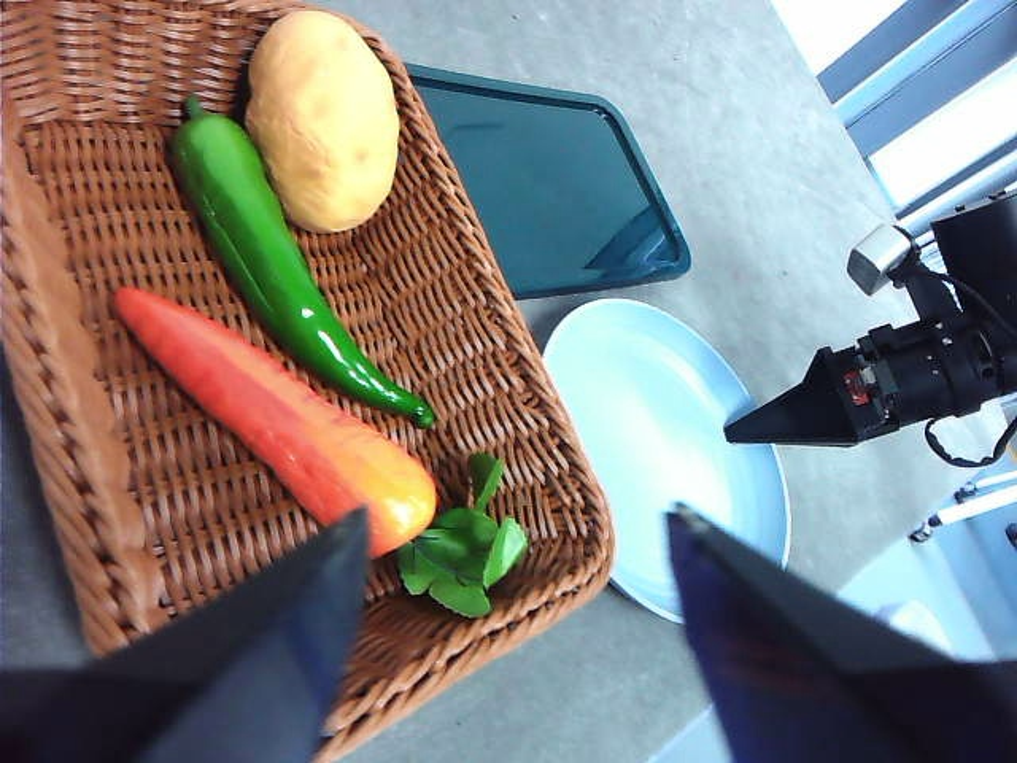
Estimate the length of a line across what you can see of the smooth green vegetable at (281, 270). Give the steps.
Actual span ≈ 13.9 cm
Endpoints: (183, 124), (373, 406)
Span in the image = √((373 − 183)² + (406 − 124)²) = 340 px
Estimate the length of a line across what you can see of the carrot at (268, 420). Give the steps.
Actual span ≈ 13.7 cm
Endpoints: (119, 316), (423, 528)
Span in the image = √((423 − 119)² + (528 − 316)²) = 371 px
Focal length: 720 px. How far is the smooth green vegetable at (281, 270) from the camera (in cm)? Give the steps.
Depth = focal length × actual span / span in the image = 720 × 13.9 / 340 = 29.4 cm
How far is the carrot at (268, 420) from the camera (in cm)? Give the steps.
Depth = focal length × actual span / span in the image = 720 × 13.7 / 371 = 26.6 cm
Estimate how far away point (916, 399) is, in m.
0.404
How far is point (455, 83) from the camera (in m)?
0.467
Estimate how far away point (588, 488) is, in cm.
30.9
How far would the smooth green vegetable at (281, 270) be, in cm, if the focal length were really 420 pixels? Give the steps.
Depth = focal length × actual span / span in the image = 420 × 13.9 / 340 = 17.2 cm
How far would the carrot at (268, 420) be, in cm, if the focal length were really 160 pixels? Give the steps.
Depth = focal length × actual span / span in the image = 160 × 13.7 / 371 = 5.9 cm
